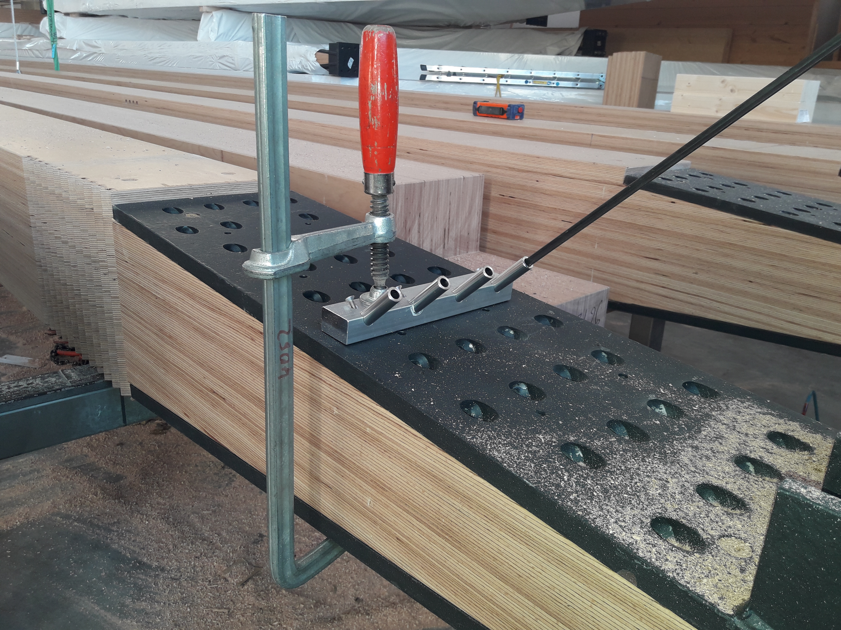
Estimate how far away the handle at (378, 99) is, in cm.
57.3
